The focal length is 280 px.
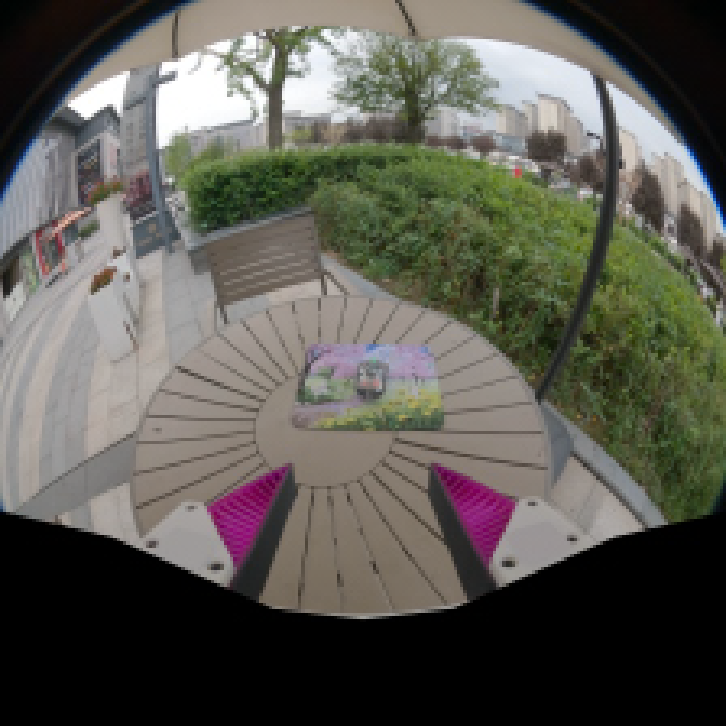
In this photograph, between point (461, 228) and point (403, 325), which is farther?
point (461, 228)

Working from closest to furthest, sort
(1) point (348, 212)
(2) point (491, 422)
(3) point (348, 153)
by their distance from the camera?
(2) point (491, 422)
(1) point (348, 212)
(3) point (348, 153)

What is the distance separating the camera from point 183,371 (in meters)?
0.581

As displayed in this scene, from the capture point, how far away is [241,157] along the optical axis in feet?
8.233

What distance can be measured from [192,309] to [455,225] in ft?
7.690

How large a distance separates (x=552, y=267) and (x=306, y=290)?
5.923 feet

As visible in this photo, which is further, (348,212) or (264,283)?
(348,212)

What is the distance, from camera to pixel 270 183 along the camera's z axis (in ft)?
9.372

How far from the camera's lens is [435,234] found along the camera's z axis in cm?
202.0

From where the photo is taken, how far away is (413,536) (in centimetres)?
33.9

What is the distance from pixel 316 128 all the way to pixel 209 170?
2.871 meters

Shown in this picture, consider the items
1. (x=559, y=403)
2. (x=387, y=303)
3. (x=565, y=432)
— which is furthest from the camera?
(x=559, y=403)

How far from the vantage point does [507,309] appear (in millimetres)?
1619

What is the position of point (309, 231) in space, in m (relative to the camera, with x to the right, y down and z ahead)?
(-0.237, -0.573, 1.144)

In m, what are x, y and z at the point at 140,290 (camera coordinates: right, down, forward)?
(-2.859, -0.923, 2.695)

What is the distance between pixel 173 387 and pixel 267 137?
493.5 cm

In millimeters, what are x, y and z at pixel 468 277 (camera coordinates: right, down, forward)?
(729, -589, 1819)

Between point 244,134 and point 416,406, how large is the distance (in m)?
5.515

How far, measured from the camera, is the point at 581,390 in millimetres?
1212

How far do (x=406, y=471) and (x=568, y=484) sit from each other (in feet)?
4.136

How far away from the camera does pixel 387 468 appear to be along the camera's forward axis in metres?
0.422

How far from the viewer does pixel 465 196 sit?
2.061m

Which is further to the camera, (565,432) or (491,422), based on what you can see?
(565,432)
